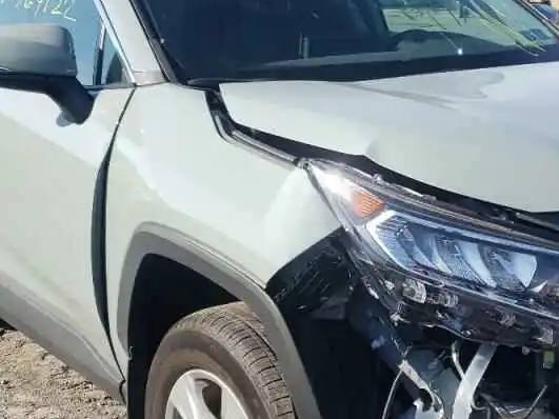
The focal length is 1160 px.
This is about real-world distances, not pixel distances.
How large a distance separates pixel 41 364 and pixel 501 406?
9.93ft

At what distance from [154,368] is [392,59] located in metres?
1.23

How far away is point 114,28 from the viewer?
346cm

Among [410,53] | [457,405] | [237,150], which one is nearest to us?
[457,405]

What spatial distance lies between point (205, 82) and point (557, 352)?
1342mm

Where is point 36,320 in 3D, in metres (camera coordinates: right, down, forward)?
(-0.80, 0.37, 3.90)

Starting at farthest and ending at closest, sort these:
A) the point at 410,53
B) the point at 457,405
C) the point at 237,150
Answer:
the point at 410,53
the point at 237,150
the point at 457,405

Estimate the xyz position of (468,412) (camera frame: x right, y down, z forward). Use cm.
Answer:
(38, 41, 231)

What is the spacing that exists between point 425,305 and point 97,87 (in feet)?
4.86

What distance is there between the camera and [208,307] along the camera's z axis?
298 cm

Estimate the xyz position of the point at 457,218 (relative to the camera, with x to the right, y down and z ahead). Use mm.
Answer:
(373, 18, 2403)

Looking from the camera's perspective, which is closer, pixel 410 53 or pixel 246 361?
pixel 246 361

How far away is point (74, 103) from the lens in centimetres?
340

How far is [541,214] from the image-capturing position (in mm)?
2400

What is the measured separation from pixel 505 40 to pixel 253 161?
4.93 feet

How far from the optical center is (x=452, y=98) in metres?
3.02

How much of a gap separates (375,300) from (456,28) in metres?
1.73

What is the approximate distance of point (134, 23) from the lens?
11.2ft

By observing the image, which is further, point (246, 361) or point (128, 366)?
point (128, 366)

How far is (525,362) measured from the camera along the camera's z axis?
93.8 inches

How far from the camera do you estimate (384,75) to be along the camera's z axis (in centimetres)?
344

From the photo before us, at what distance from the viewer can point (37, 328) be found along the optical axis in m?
3.93

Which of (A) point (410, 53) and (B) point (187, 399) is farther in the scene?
(A) point (410, 53)
